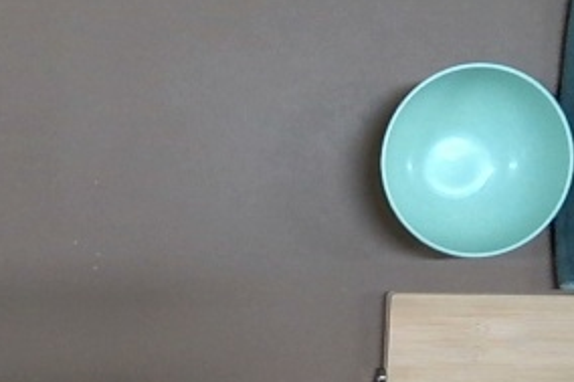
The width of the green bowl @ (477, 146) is 13.0 cm.
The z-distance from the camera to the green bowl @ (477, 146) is 57.8 cm.
